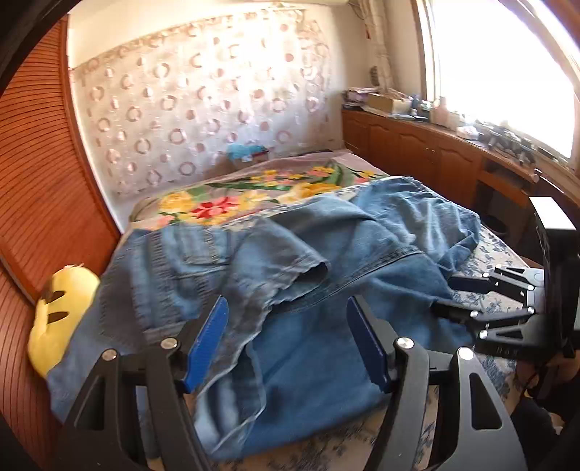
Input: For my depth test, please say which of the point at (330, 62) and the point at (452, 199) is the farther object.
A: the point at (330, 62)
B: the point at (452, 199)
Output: A
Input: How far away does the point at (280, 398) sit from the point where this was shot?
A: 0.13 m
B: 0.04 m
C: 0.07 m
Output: A
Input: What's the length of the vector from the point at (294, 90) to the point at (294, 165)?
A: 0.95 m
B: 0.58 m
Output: A
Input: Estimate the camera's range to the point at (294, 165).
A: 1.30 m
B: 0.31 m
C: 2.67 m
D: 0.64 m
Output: A
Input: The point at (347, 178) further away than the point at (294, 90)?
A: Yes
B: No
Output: B
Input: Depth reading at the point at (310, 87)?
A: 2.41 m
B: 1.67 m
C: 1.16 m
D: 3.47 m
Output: B
